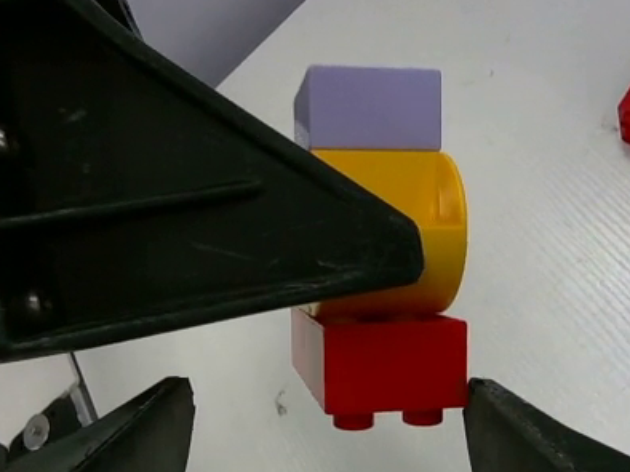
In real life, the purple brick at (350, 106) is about 35mm long.
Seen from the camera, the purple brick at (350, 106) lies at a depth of 146mm.
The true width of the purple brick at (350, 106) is 19mm.
